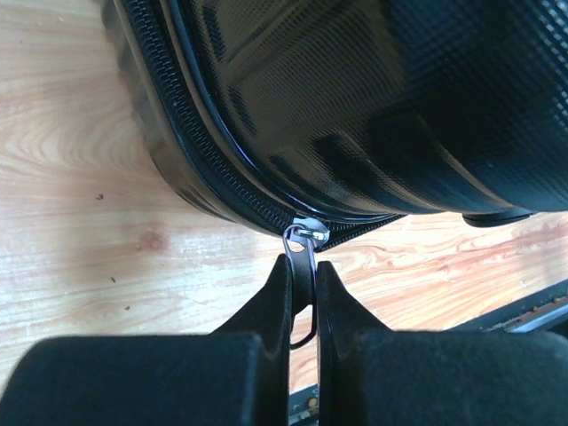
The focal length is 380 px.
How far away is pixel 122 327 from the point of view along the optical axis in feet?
0.687

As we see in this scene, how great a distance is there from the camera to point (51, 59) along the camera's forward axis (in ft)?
0.640

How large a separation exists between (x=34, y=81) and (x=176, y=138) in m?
0.113

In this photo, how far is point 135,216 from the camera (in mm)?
213

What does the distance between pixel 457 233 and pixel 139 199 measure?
0.284m

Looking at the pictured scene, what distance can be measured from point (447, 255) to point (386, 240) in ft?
0.272

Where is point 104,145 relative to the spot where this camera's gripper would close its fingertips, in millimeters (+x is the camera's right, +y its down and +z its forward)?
(-104, -55, 57)

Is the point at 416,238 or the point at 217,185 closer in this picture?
the point at 217,185

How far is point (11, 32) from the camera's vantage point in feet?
0.614

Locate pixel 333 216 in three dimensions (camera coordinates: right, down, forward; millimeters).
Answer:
(17, 1, 130)

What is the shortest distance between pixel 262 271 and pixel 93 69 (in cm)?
14.7

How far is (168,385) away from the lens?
32 mm

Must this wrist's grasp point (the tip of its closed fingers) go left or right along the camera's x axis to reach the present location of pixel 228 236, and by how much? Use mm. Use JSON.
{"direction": "left", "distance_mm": 44}

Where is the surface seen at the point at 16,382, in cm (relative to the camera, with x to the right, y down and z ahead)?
(-2.2, 1.4, 3.4)

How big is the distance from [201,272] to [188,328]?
0.033 m

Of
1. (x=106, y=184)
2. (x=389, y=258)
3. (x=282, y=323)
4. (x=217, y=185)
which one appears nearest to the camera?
(x=282, y=323)

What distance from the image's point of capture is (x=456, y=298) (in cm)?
35.6

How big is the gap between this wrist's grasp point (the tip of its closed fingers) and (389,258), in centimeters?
17.9

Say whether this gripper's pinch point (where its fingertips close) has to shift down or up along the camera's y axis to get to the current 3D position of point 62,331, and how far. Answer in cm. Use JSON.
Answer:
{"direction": "down", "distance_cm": 3.8}

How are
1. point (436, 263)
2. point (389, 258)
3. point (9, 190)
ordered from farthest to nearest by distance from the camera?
point (436, 263) → point (389, 258) → point (9, 190)

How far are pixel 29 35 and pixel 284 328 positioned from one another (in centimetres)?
19.7

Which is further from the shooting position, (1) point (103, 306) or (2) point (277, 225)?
(1) point (103, 306)

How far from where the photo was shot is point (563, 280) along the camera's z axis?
472 mm

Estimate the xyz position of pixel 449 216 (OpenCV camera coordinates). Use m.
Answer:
(0.156, 0.004, 0.349)

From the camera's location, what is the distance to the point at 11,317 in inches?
7.31

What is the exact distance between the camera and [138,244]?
0.701 feet

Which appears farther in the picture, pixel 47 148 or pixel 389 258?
pixel 389 258
